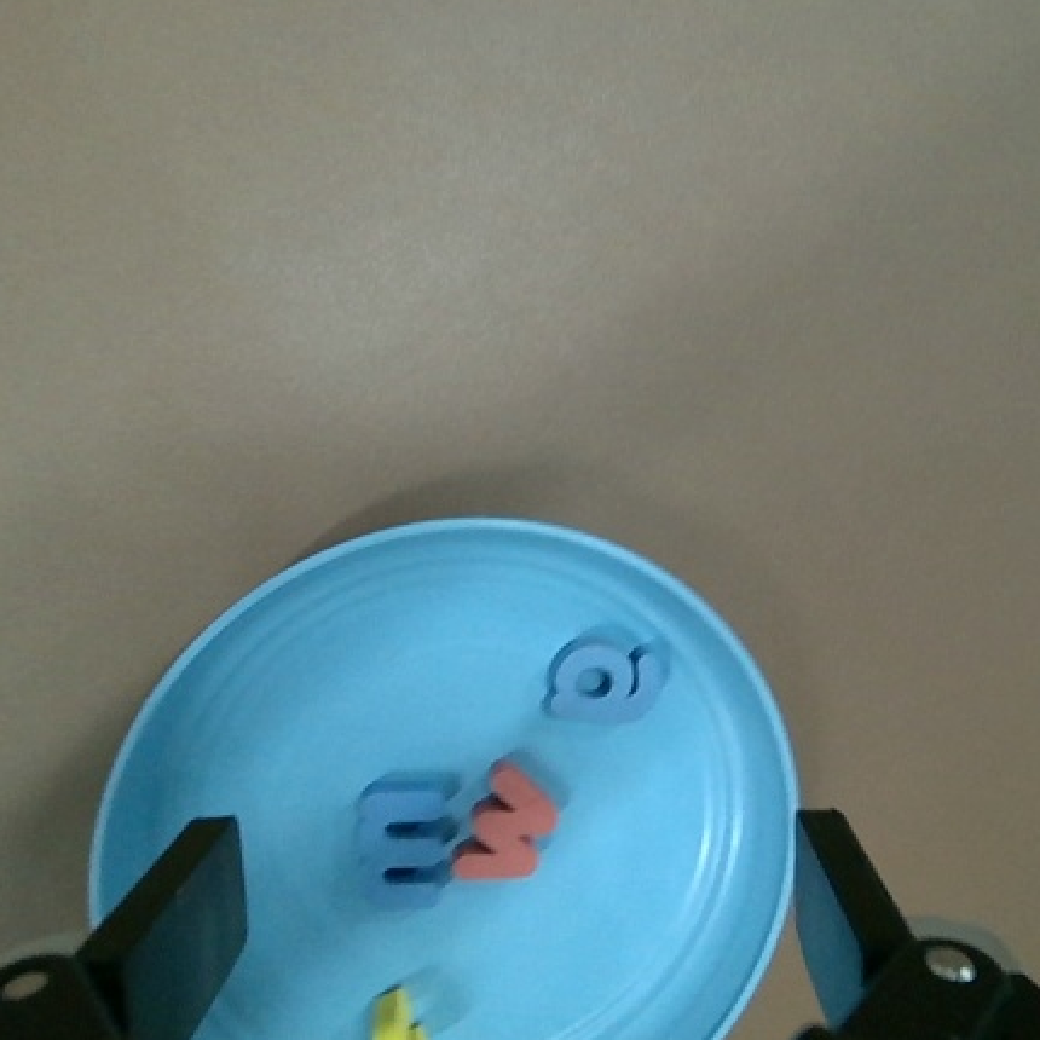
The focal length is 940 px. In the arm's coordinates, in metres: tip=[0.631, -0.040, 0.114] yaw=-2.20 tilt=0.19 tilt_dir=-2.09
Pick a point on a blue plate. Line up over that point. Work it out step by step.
Blue plate: at (393, 656)
Spot straight below the gripper: (467, 650)
Offset right in the picture: about -0.021 m
Offset up in the picture: about 0.000 m
Picture right, in the arm's axes = (cos(yaw), sin(yaw)) = (cos(-2.20), sin(-2.20)) = (-0.589, -0.808)
Picture up, in the arm's axes = (-sin(yaw), cos(yaw)) = (0.808, -0.589)
Move = offset right * picture right + offset up * picture up = -0.021 * (-0.589, -0.808) + 0.000 * (0.808, -0.589) = (0.012, 0.017) m
Goal = tip + move = (0.631, -0.040) + (0.012, 0.017) = (0.643, -0.023) m
Distance to move = sqrt(0.012^2 + 0.017^2) = 0.021 m
Already lined up (within 0.02 m)? 0.021 >= 0.02, so no
